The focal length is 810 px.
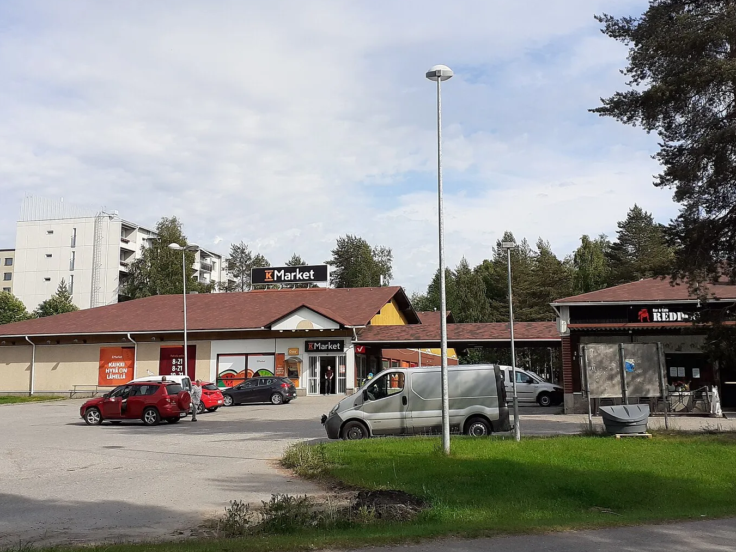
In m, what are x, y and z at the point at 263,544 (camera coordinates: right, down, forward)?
(-1.11, 2.85, 8.86)

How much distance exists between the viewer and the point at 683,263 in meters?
20.8

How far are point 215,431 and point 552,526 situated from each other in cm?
1729

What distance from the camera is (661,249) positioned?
79.8m

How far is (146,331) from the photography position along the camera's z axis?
162 feet

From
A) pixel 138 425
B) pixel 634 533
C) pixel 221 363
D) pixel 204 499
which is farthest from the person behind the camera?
pixel 221 363

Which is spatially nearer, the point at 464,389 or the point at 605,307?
the point at 464,389

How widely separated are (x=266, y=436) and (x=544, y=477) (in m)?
12.1

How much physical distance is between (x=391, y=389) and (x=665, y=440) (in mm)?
6759

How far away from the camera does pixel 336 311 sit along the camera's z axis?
50.6 m

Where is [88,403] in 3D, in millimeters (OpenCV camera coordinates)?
(-10229, 4644, 30041)

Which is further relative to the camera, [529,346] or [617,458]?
[529,346]

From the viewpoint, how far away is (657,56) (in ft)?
63.7

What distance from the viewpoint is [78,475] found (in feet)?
53.5

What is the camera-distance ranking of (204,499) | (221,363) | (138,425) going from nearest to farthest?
(204,499), (138,425), (221,363)

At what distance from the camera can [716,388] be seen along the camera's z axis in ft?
96.7

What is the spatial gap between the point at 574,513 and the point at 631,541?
79.4 inches

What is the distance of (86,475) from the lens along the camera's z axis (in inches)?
641

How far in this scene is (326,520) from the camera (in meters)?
10.2

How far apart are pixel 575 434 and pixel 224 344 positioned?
31.3 m

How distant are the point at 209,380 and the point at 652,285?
25.9m

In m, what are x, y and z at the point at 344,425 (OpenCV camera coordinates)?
(-0.60, 3.83, 21.14)

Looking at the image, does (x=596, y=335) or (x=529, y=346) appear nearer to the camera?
(x=596, y=335)
